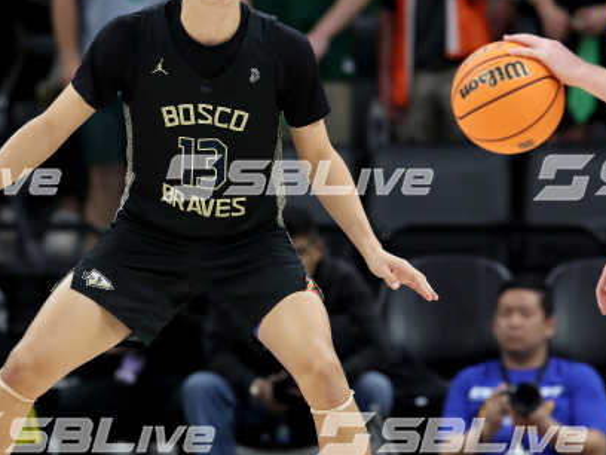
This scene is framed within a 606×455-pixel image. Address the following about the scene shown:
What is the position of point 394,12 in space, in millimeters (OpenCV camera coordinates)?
(535, -1258, 19185)

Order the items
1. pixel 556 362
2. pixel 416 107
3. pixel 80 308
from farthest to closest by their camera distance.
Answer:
pixel 416 107 > pixel 556 362 > pixel 80 308

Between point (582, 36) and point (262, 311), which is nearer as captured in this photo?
point (262, 311)

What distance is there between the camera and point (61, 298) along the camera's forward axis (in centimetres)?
1057

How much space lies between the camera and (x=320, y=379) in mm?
10419

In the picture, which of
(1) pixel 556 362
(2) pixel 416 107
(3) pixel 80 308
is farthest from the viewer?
(2) pixel 416 107

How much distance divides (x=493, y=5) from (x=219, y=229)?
8754mm

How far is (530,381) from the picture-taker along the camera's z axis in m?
15.9

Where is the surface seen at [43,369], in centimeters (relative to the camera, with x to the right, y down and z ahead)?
(-83, 45, 1043)

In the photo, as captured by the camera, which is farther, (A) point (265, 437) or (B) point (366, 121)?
(B) point (366, 121)

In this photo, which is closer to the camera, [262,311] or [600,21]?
[262,311]

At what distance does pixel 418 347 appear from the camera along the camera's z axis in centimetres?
1763

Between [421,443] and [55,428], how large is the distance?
1956 mm

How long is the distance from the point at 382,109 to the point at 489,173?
0.89m

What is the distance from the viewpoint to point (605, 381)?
682 inches

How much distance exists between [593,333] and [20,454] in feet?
10.7

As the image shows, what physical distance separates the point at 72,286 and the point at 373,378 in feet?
17.8

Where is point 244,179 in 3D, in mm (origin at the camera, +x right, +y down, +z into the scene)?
(-194, -160, 10837)

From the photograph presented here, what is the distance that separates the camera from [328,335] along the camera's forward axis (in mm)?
10539

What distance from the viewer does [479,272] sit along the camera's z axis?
57.3 feet

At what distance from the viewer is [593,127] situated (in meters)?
19.7

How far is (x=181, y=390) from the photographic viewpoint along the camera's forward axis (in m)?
16.6

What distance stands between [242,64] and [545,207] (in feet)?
26.3
